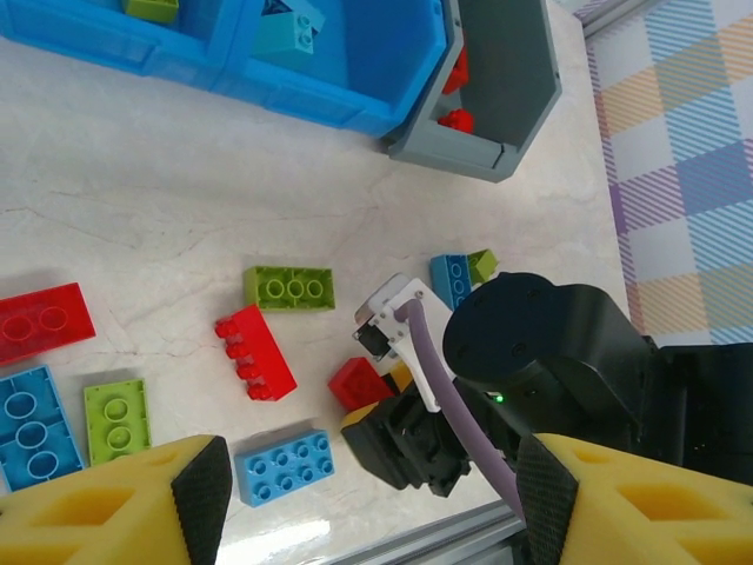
Q1. Should the gripper move to the right or to the left in order to pull away from the lime green brick at pixel (x=115, y=406)?
A) left
B) right
A1. B) right

Q2. How should the gripper move laterally to back off from the long light blue lego at pixel (x=273, y=471): to the right or to the left?
A) right
B) left
A2. A) right

Q3. Does 34 cm of forward motion overshoot the lime green brick at pixel (x=115, y=406), in terms of where the gripper's fingertips end up?
A) No
B) Yes
A3. B) Yes

